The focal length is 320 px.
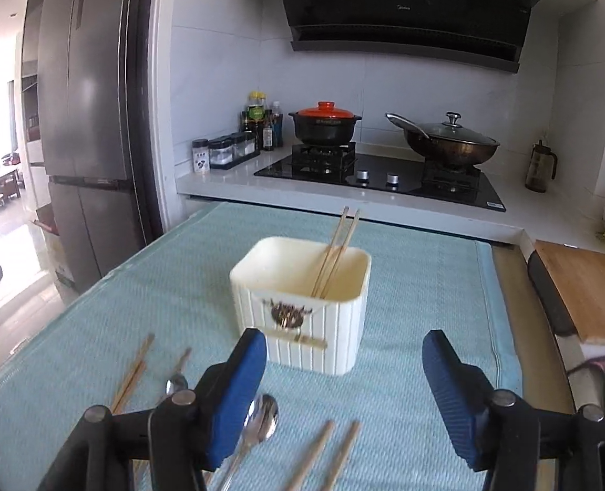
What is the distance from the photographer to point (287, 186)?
2.897 feet

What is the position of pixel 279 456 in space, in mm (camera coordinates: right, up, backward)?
(-32, -225, -293)

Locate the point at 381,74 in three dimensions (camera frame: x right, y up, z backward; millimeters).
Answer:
(293, 678, -1119)

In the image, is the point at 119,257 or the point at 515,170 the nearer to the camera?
the point at 515,170

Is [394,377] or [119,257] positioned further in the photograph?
[119,257]

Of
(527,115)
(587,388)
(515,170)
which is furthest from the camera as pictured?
(515,170)

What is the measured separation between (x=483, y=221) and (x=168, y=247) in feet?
2.436

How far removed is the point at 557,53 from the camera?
77.7 cm

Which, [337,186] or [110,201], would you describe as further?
[110,201]

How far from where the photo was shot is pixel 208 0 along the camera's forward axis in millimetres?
846

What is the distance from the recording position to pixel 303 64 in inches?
47.56

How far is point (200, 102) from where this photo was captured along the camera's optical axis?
998 mm

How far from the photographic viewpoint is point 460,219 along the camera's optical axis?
70.8 centimetres

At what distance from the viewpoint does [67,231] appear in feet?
4.499

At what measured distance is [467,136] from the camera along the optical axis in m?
0.819

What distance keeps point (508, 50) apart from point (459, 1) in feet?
0.840

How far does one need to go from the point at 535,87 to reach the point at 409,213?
83.1 centimetres

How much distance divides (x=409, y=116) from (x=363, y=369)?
3.508 feet

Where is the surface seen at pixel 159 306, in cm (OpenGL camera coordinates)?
(-25.2, -10.5, -51.7)

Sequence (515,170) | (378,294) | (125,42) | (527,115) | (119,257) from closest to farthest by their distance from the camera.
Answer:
(378,294)
(125,42)
(527,115)
(515,170)
(119,257)

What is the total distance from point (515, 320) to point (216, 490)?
518 millimetres

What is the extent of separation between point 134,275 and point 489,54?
4.177 feet

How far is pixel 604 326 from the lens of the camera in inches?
12.02
